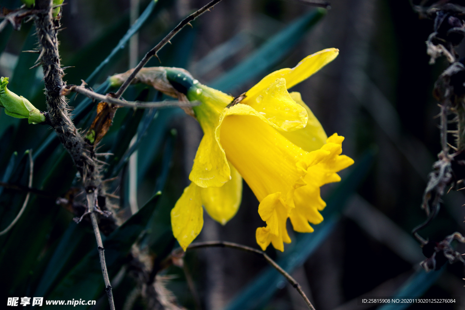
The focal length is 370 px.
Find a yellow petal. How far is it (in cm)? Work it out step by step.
Pixel: (209, 145)
Edge pixels: (207, 86), (210, 186)
Span in the image = √((210 - 207)² + (186 - 86)²) = 100 px
Physical span ≈ 3.1 cm
Distance from the camera = focal length × physical span / span in the image = 370 × 3.1 / 100 = 11.5 cm
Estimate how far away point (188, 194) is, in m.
0.123
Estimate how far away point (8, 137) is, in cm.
14.5
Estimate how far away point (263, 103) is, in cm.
11.7
